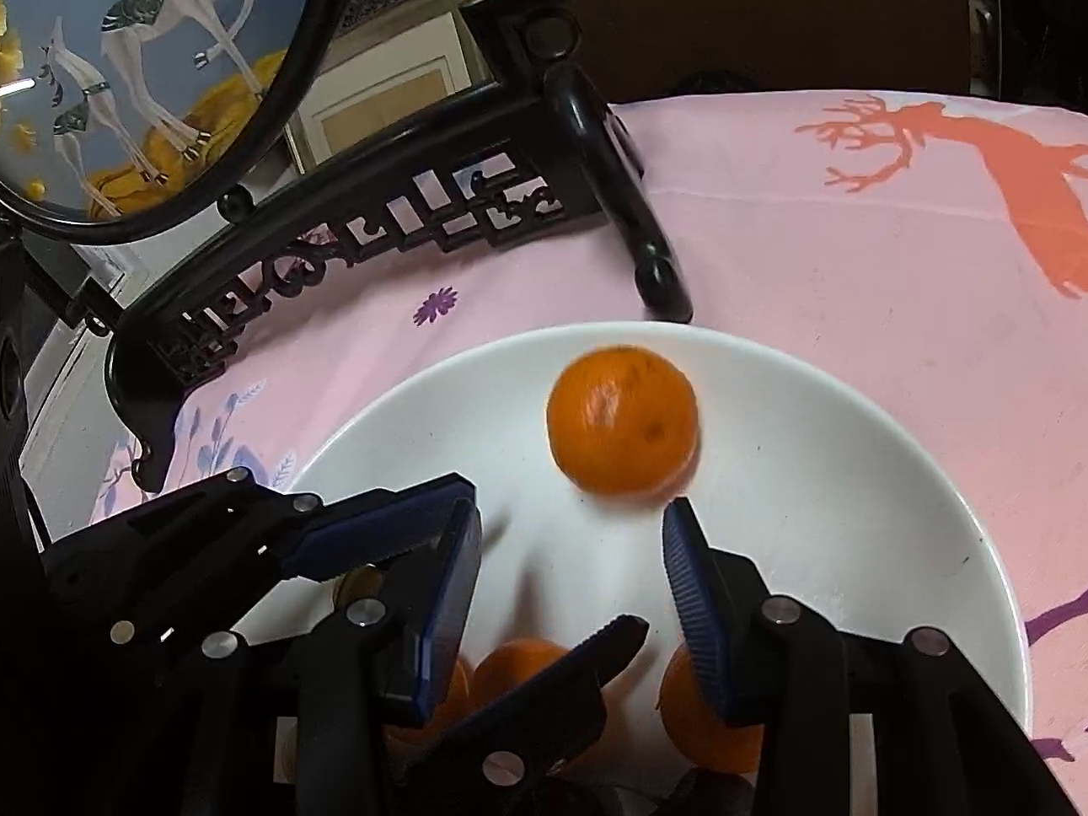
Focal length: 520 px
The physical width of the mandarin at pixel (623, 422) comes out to 1.7 in.
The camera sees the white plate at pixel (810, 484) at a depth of 5.3 in.
